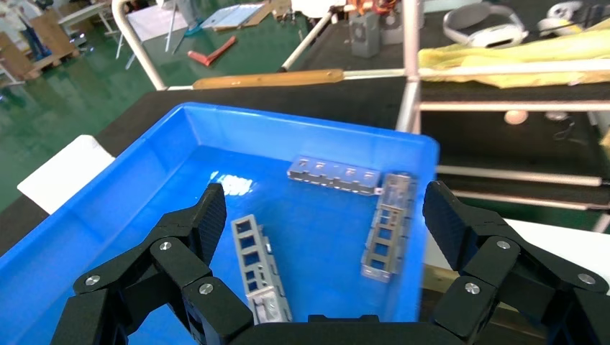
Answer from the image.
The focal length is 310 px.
Query: The spot at column 108, row 39 or the spot at column 512, row 114, farther from camera? Use a full sentence.
Result: As for the spot at column 108, row 39 and the spot at column 512, row 114, the farther away is the spot at column 108, row 39.
Query: The spot at column 189, row 25 or the spot at column 290, row 290, farther from camera? Use a full sentence.
Result: As for the spot at column 189, row 25 and the spot at column 290, row 290, the farther away is the spot at column 189, row 25.
Query: The spot at column 109, row 19 or the spot at column 548, row 128, farther from camera? Use a full sentence.
Result: As for the spot at column 109, row 19 and the spot at column 548, row 128, the farther away is the spot at column 109, row 19.
Query: How much distance separates the camera from the spot at column 151, row 42 (meters)? Roughly is fine. Use a full sentence.
Result: From the viewpoint of this photo, the spot at column 151, row 42 is 4.6 m away.
Query: how far is the spot at column 290, row 290 from the spot at column 189, row 25 in real life
Report lengths in meters. Roughly is fine. Use a full sentence.
Result: The distance from the spot at column 189, row 25 to the spot at column 290, row 290 is 5.5 m.
